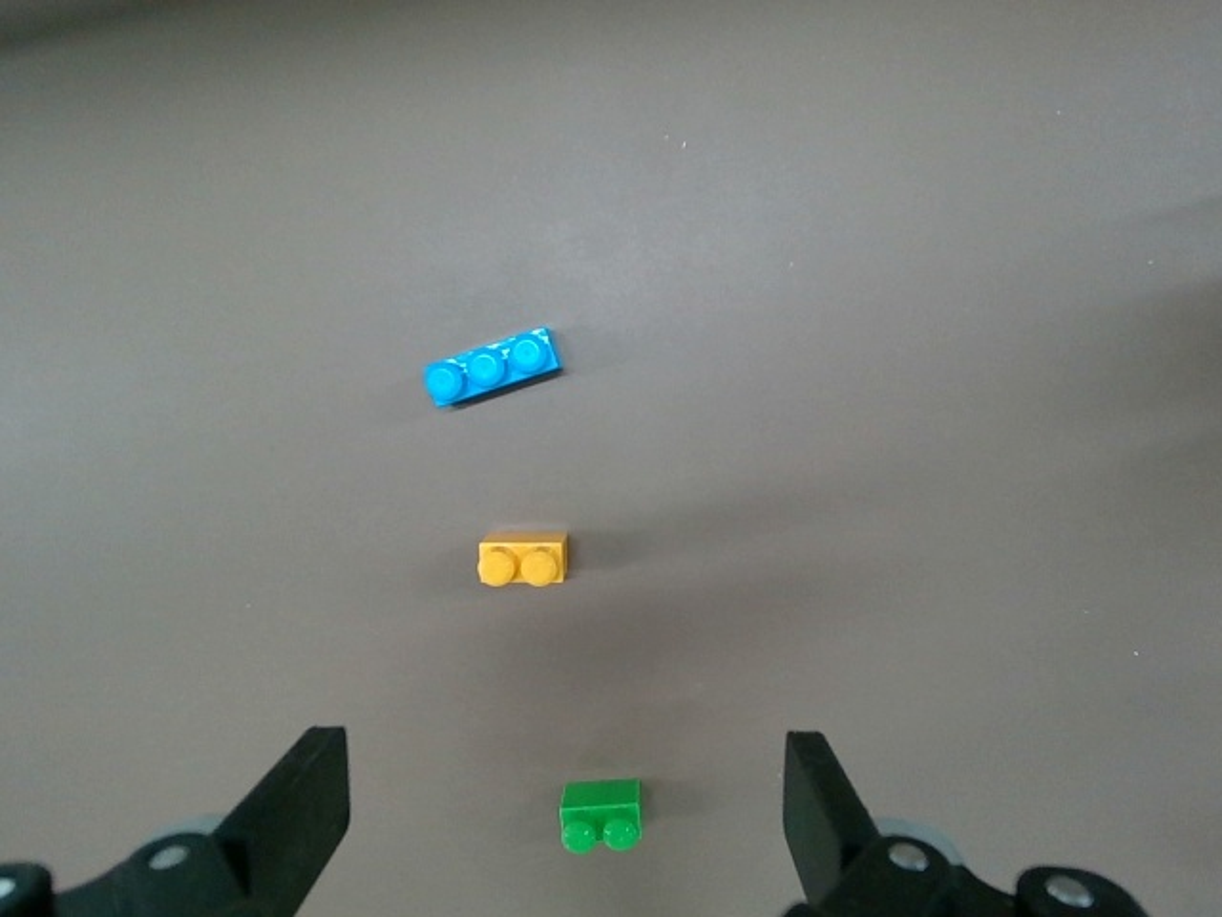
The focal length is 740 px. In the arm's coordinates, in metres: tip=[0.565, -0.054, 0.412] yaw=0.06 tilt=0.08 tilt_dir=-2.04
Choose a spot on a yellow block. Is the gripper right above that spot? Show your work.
Yellow block: at (531, 558)
Where the gripper would land: (626, 462)
Error right in the picture: about -0.069 m
Error up in the picture: about -0.063 m
Picture right, in the arm's axes = (cos(yaw), sin(yaw)) = (cos(0.06), sin(0.06)) = (0.998, 0.060)
Picture up, in the arm's axes = (-sin(yaw), cos(yaw)) = (-0.060, 0.998)
Move = error right * picture right + error up * picture up = -0.069 * (0.998, 0.060) + (-0.063) * (-0.060, 0.998) = (-0.065, -0.067) m
New position = tip + move = (0.565, -0.054) + (-0.065, -0.067) = (0.500, -0.121) m
Distance to move = sqrt((-0.065)^2 + (-0.067)^2) = 0.093 m
Lined up (within 0.02 m)? 0.093 >= 0.02, so no
